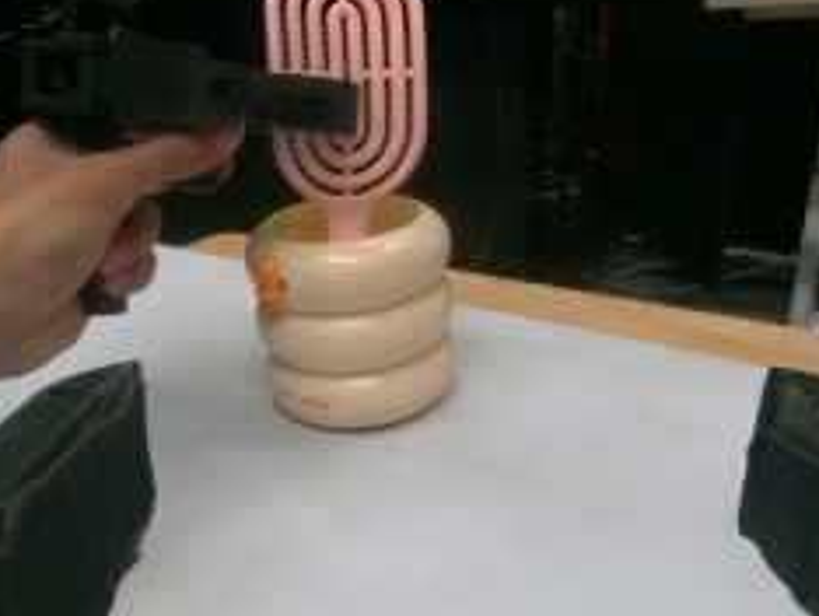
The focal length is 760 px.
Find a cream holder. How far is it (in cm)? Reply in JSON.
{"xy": [351, 295], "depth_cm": 35.0}
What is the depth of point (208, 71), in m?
0.29
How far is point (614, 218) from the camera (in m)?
2.12
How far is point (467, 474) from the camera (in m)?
0.35
